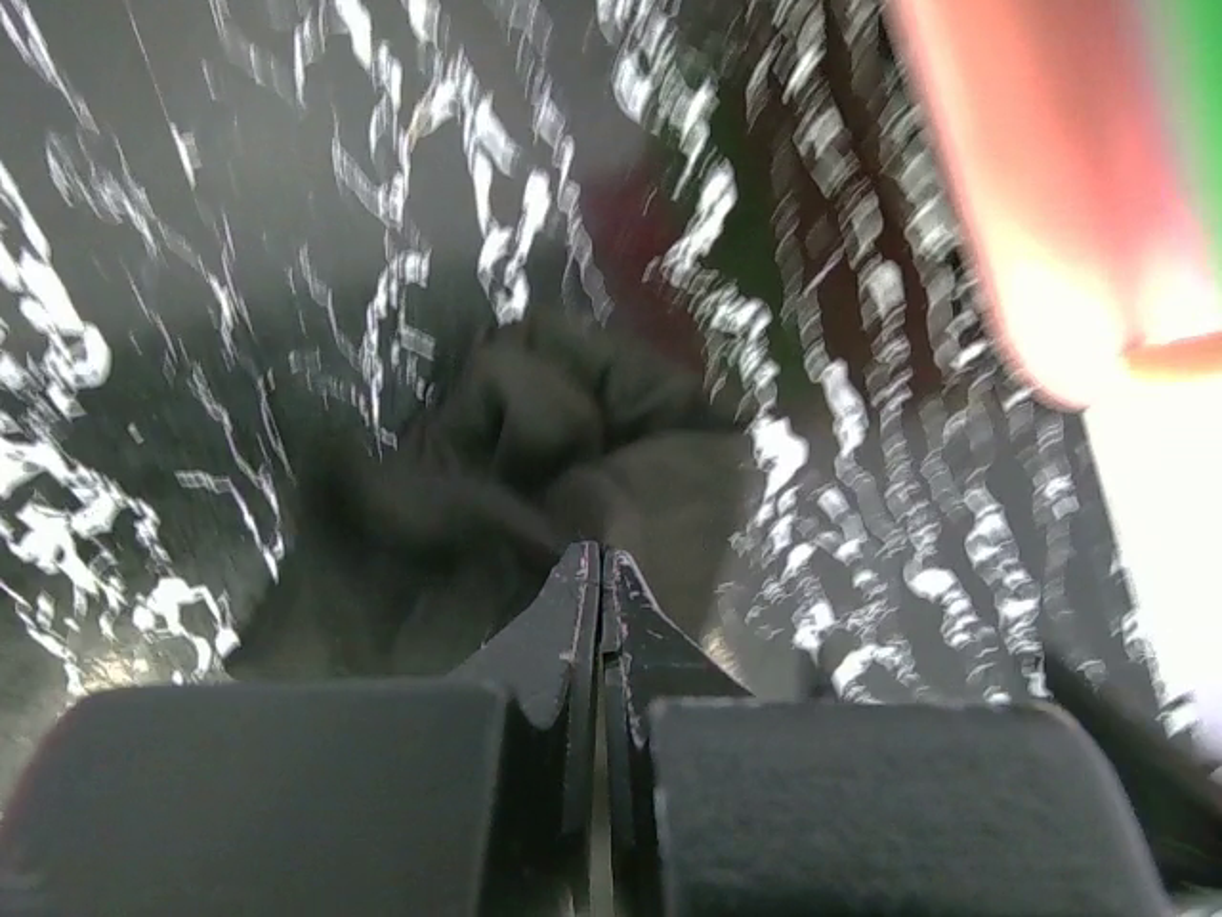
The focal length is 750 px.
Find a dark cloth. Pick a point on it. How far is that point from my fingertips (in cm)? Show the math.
Where the fingertips would meet: at (604, 562), depth ≈ 14.9 cm
Dark cloth: at (566, 438), depth ≈ 38.3 cm
Forward = object depth − fingertip depth = 38.3 − 14.9 = 23.4 cm
Right of the fingertips ≈ -2.3 cm
Down from the fingertips ≈ -3.3 cm
Straight-line distance = √(forward² + right² + down²) = √(23.4² + (-2.3)² + (-3.3)²) = 23.7 cm
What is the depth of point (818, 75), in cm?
44.2
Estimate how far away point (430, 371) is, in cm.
35.9
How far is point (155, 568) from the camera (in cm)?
31.6
